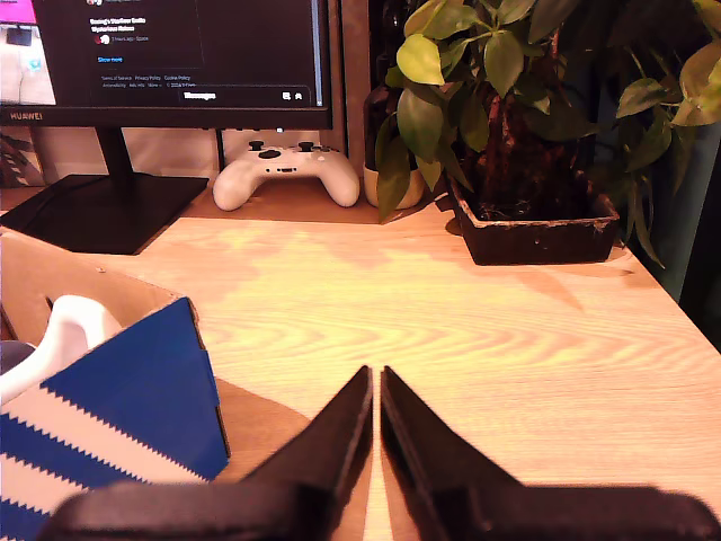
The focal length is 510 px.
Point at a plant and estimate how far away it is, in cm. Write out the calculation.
Location: (512, 83)
Endpoints: (391, 86), (693, 131)
Span in the image = √((693 - 391)² + (131 - 86)²) = 305 px
True span ≈ 23.3 cm
Distance from the camera = focal length · true span / span in the image = 510 · 23.3 / 305 = 39.0 cm
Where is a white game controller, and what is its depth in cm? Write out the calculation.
Location: (264, 163)
Endpoints: (218, 176), (354, 172)
Span in the image = √((354 - 218)² + (176 - 172)²) = 136 px
True span ≈ 14.9 cm
Distance from the camera = focal length · true span / span in the image = 510 · 14.9 / 136 = 55.9 cm
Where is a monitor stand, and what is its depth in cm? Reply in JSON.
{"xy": [114, 213], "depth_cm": 54.5}
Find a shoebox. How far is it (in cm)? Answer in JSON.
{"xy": [131, 414], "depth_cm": 21.1}
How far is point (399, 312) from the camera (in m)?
0.39
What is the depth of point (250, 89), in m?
0.42
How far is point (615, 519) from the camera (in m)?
0.05
